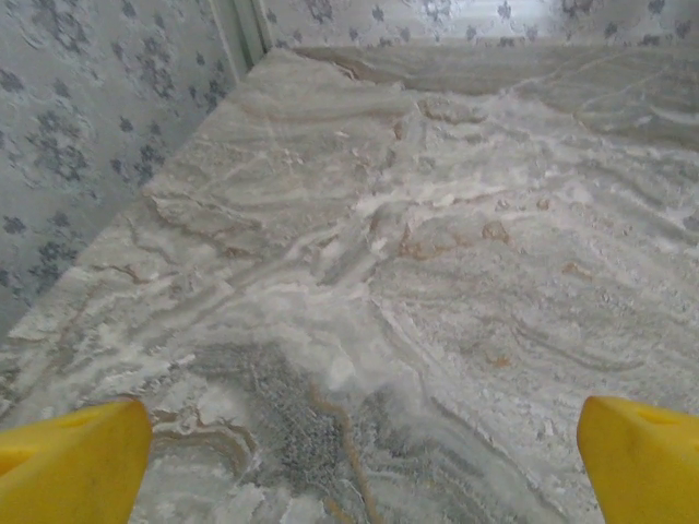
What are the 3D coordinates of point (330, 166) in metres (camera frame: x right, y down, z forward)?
(-0.016, -0.063, 0.281)

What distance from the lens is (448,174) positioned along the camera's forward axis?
0.850 feet

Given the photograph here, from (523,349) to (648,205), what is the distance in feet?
0.372

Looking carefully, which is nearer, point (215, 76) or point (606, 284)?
point (606, 284)

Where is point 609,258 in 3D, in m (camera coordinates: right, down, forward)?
(0.121, -0.002, 0.202)

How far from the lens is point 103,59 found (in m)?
0.311

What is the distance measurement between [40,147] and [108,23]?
109 mm

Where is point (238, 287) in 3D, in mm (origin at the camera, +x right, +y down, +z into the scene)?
(-60, 13, 222)

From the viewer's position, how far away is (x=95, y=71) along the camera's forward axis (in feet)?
1.007

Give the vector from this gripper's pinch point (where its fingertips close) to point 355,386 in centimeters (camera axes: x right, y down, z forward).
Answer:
(-0.1, 1.6, 8.4)

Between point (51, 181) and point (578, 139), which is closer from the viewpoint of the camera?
point (578, 139)

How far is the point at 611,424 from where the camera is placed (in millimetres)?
81

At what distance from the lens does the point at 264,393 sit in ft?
0.594

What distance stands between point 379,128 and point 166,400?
0.717 feet

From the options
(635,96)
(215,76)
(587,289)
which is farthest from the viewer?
(215,76)

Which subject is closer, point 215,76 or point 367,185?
point 367,185

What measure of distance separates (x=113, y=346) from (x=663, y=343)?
24.6 centimetres

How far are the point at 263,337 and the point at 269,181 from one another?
0.119m

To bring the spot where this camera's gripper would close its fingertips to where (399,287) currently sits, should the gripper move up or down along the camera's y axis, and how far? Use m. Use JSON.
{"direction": "up", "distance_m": 0.023}

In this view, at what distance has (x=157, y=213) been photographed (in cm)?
27.3

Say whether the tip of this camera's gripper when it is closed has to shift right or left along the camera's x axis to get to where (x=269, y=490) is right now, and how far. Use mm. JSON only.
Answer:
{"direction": "left", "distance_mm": 33}

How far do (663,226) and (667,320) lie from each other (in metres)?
0.058

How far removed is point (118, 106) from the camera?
1.077 feet

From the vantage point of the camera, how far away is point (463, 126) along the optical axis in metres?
0.290

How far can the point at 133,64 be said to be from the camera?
0.337 metres

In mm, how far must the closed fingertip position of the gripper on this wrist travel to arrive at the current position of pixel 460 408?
85

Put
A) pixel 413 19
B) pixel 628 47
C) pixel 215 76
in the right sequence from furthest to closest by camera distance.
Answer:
pixel 215 76 → pixel 413 19 → pixel 628 47
